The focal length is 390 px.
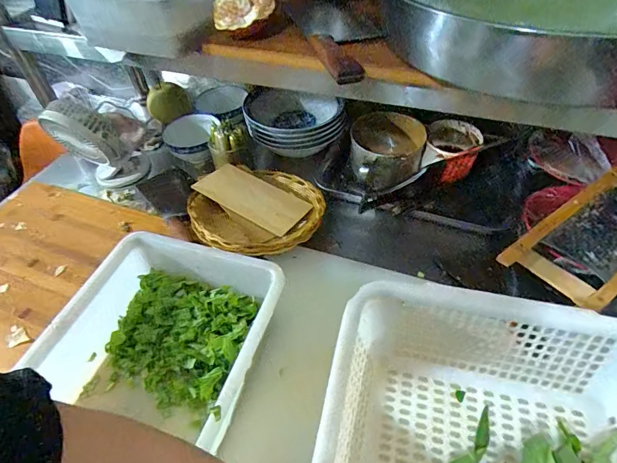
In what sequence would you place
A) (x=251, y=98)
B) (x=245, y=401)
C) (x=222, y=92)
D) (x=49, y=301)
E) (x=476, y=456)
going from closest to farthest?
(x=476, y=456) → (x=245, y=401) → (x=49, y=301) → (x=251, y=98) → (x=222, y=92)

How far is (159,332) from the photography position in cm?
53.9

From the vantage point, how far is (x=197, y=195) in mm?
691

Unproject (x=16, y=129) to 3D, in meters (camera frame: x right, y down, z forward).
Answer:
(-0.997, -0.350, 1.300)

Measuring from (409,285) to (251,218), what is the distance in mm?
311

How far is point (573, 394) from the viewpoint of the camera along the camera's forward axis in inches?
19.02

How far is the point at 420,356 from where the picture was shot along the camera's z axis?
0.508m

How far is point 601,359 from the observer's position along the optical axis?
0.441 m

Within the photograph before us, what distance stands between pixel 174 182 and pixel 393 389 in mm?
581

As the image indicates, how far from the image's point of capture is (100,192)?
0.827m

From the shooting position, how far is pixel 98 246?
2.320 feet

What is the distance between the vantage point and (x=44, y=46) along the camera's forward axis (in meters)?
0.708

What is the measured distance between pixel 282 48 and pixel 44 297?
540 mm

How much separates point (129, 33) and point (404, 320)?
0.555m

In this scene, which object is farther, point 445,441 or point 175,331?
point 175,331

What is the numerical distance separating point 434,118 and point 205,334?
0.585 metres

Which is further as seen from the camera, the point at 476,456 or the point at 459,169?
the point at 459,169

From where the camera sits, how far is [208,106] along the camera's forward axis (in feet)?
3.390

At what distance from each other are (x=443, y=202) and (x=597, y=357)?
32.1 cm

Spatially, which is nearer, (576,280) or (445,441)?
(445,441)

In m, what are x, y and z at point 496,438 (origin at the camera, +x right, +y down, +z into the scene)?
(0.212, 0.233, 0.461)

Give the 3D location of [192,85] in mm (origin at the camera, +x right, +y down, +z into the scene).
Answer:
(-313, -394, 1039)

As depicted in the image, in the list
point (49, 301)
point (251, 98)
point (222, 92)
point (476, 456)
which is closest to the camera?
point (476, 456)
